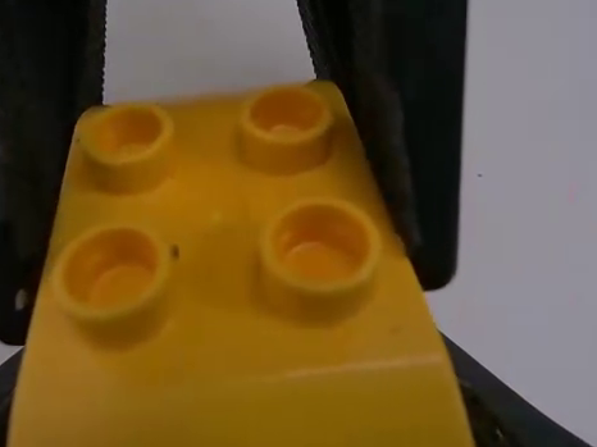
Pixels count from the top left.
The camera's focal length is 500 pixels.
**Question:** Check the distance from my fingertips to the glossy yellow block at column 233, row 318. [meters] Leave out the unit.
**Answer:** 0.058

